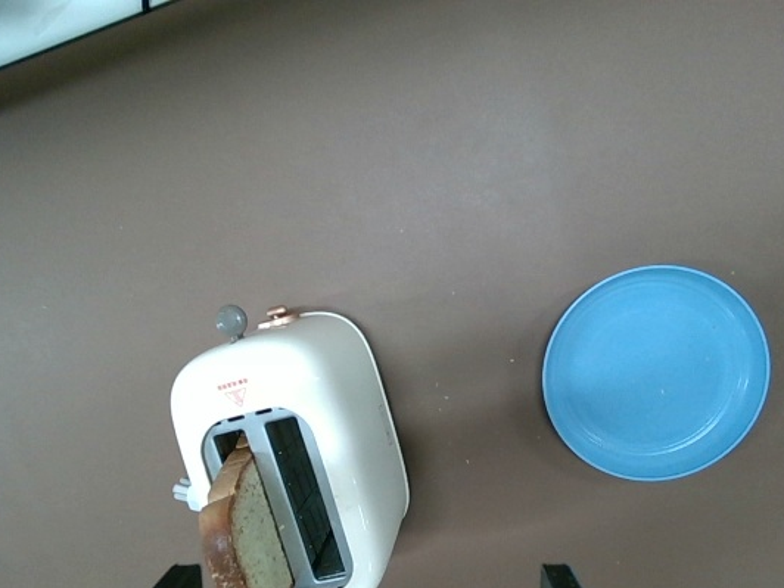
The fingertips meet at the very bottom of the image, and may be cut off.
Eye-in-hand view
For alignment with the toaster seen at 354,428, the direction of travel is left.
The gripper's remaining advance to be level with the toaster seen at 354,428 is 0.27 meters.
